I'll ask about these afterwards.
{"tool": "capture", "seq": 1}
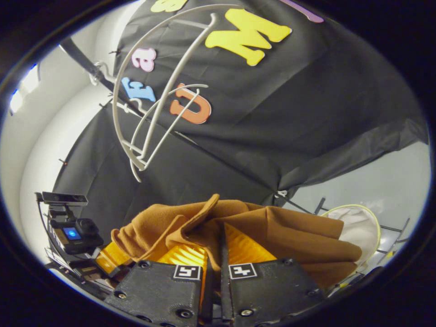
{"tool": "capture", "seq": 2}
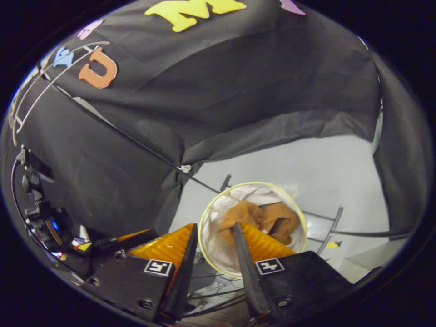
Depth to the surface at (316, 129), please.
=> approx. 67.9 cm
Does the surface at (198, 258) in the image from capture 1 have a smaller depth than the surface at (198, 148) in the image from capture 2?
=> yep
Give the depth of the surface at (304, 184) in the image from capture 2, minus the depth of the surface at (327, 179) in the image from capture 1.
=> -17.8 cm
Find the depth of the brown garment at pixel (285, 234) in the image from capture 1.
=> approx. 14.2 cm
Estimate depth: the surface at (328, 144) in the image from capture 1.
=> approx. 68.3 cm
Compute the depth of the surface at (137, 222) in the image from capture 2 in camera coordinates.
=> approx. 99.2 cm
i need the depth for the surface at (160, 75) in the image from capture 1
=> approx. 63.5 cm
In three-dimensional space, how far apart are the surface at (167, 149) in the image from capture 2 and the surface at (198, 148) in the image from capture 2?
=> approx. 21.4 cm
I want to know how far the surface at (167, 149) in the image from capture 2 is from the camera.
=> approx. 87.4 cm
